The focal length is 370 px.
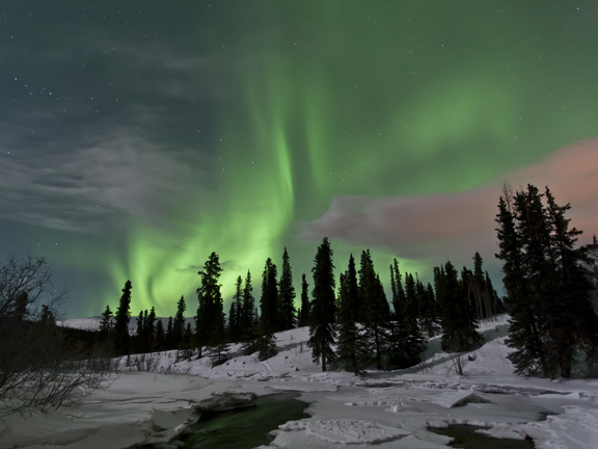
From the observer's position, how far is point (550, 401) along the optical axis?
80.4ft

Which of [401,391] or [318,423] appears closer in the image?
[318,423]

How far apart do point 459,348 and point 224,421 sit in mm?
39788

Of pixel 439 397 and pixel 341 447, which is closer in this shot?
pixel 341 447

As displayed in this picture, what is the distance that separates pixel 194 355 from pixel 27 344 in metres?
59.8

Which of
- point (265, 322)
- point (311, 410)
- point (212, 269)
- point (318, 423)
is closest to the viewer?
point (318, 423)

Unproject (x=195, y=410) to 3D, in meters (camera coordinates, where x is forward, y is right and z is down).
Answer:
(22.03, -6.31, 11.30)

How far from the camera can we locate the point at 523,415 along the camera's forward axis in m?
20.1

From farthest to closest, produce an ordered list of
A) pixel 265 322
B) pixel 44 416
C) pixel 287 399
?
pixel 265 322 > pixel 287 399 > pixel 44 416

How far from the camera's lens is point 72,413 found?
14.4 meters

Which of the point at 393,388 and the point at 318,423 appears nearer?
the point at 318,423

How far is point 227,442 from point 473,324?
44.7m

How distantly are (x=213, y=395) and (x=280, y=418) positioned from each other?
23.2 ft

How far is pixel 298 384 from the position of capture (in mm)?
40428

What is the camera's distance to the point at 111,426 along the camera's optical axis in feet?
43.3

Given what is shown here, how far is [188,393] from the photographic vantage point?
26.3m

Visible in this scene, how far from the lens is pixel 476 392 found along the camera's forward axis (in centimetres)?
2884

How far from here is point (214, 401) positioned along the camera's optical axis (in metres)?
24.1

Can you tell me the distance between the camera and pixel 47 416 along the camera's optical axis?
12.5 meters

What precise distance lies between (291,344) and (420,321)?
2702 centimetres

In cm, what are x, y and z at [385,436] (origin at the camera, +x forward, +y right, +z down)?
(1402, 325, 802)

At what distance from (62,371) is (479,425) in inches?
795

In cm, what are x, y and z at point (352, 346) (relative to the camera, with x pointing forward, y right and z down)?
(4499, 642, 1492)
